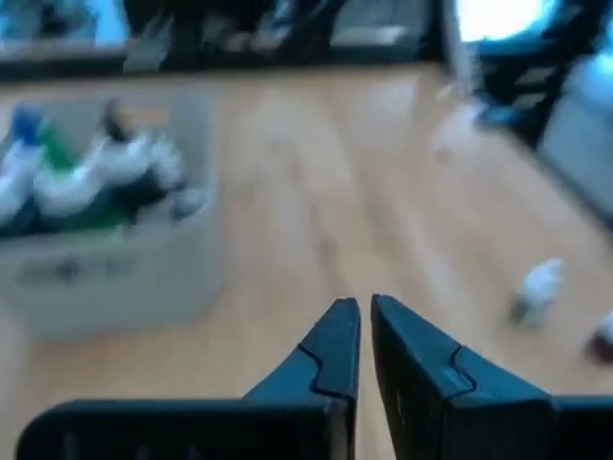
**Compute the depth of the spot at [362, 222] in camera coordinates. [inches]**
About 13.6in from the camera.

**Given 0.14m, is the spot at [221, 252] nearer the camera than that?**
no

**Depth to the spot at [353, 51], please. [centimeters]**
Its depth is about 63.1cm.

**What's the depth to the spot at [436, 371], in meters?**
0.065m, roughly.

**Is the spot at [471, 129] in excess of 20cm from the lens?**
yes

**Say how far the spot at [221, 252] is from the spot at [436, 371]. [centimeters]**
Roughly 26.9cm.

